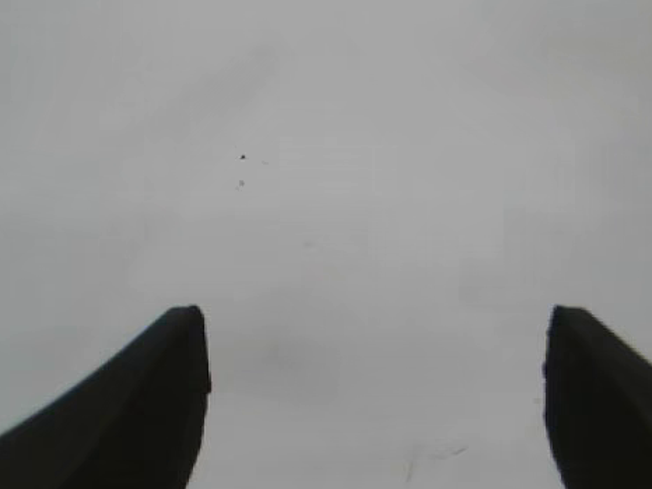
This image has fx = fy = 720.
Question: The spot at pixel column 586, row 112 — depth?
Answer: 43.2 centimetres

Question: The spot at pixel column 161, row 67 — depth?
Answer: 49.4 centimetres

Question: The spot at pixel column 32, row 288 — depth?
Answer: 41.3 centimetres

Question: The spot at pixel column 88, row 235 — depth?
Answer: 42.8 centimetres

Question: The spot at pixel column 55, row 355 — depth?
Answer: 39.1 centimetres

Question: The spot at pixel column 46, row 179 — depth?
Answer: 45.3 centimetres

